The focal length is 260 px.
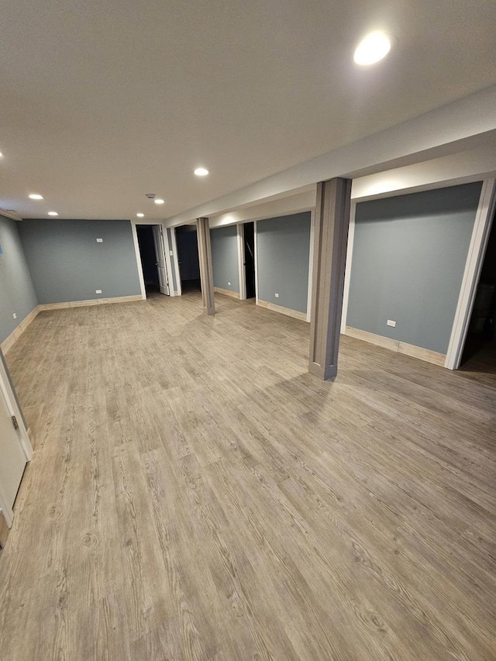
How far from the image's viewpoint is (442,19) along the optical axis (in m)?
1.03

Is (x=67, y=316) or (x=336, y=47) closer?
(x=336, y=47)

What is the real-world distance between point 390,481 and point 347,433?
508 mm

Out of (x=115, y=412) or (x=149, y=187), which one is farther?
(x=149, y=187)

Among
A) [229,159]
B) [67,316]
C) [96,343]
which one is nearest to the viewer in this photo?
[229,159]

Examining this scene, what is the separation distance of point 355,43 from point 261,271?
5411 mm

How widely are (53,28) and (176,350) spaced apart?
11.6 ft

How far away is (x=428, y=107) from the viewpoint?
167 cm

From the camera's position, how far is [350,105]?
163 centimetres

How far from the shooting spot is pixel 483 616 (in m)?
1.13

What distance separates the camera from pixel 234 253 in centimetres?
757

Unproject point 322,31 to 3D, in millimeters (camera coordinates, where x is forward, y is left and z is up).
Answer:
(1082, -316, 1264)

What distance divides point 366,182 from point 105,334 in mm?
5201

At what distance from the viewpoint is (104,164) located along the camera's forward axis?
2641 mm

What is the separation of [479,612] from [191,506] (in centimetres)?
150

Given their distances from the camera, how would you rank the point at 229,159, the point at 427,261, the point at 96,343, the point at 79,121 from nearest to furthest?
the point at 79,121
the point at 229,159
the point at 427,261
the point at 96,343

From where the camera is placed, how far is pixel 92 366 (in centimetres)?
372

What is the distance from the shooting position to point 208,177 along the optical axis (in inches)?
129

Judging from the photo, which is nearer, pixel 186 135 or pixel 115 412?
pixel 186 135

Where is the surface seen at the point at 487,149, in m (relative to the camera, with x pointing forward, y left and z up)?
(2.42, -2.26, 1.72)

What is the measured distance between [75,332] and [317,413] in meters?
5.05

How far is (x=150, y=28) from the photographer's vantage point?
1039 mm

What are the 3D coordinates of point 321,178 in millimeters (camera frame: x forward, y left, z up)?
(2584, -739, 1533)
